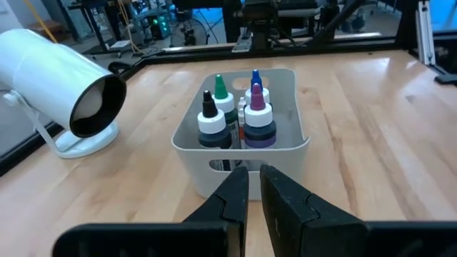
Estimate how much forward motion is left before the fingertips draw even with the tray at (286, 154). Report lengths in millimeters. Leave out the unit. 93
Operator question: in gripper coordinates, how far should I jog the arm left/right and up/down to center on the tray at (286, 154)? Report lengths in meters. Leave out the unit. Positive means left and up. -0.04, -0.04
